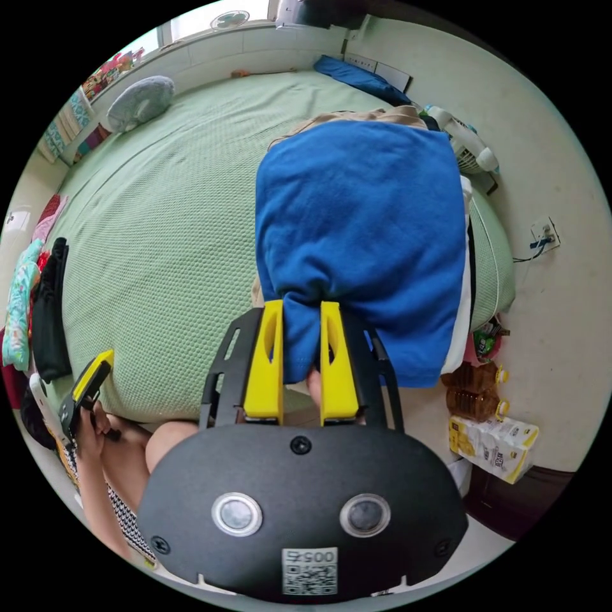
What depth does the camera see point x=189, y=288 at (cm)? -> 22.2 cm
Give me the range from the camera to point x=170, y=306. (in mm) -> 217 mm
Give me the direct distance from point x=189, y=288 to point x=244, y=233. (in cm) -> 11.3 cm
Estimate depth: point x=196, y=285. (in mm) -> 223 mm
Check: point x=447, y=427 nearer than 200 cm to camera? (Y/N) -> Y
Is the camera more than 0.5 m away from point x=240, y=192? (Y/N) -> N
